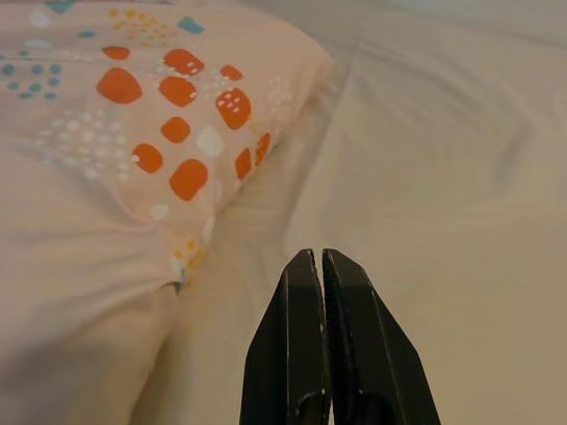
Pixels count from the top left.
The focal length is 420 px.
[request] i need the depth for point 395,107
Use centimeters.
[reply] 56.0 centimeters
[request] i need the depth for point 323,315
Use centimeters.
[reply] 8.2 centimeters
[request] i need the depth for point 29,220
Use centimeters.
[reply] 24.6 centimeters
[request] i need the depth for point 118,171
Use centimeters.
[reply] 28.6 centimeters
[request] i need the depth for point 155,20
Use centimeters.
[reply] 41.5 centimeters
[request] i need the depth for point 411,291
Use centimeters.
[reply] 35.3 centimeters
